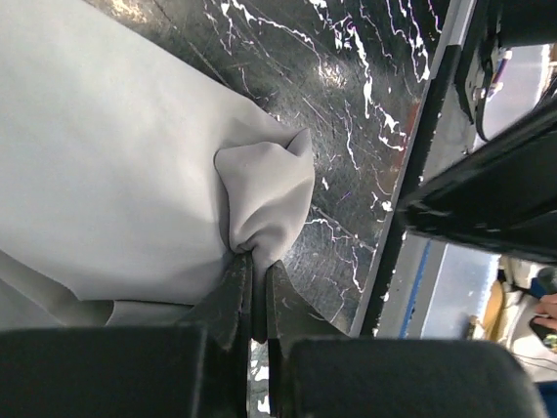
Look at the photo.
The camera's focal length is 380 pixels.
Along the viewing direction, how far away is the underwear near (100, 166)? Roughly 9.8 centimetres.
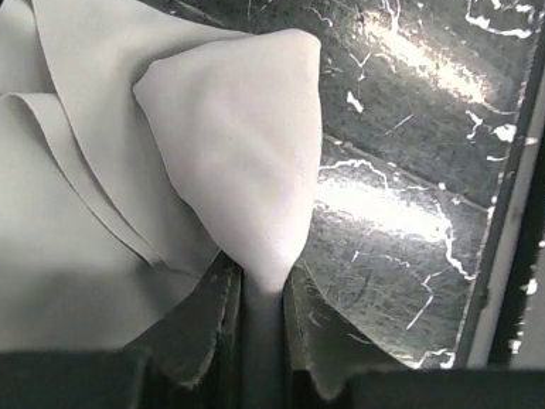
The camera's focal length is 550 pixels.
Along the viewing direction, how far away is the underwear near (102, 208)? Roughly 12.6 centimetres.
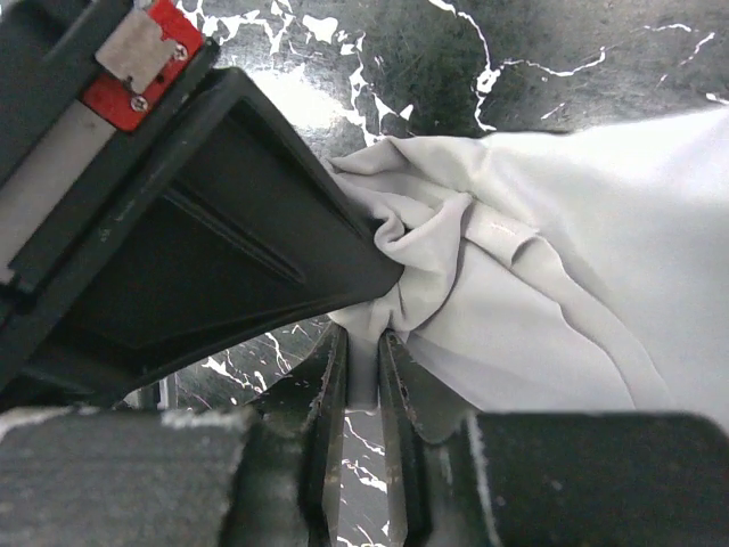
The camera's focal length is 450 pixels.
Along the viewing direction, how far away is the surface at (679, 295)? Roughly 10.9 centimetres.
